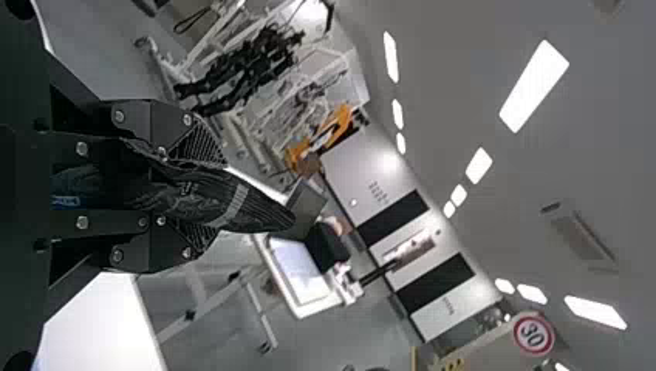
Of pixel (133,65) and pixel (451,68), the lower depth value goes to pixel (133,65).
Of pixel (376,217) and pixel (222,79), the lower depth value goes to pixel (222,79).
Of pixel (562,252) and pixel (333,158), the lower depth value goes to pixel (562,252).
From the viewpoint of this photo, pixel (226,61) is three hundred seven centimetres away.
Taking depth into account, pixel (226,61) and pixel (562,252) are four hundred fifty-one centimetres apart.
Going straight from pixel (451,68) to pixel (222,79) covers two hundred sixty-three centimetres.
